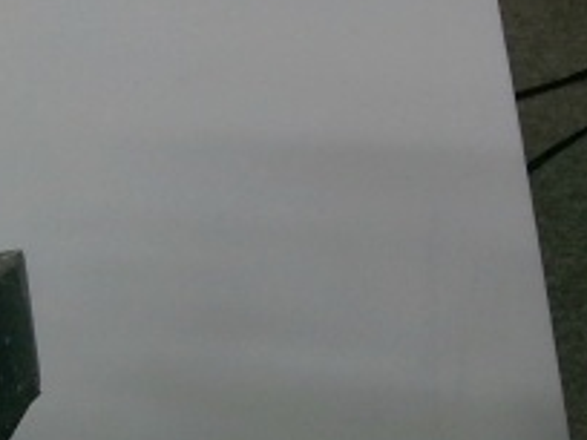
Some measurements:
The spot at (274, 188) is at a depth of 5.8 in.
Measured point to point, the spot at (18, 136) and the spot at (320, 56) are 3.2 in apart.
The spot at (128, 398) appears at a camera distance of 4.8 in.
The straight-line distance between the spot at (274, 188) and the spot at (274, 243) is 0.6 in.
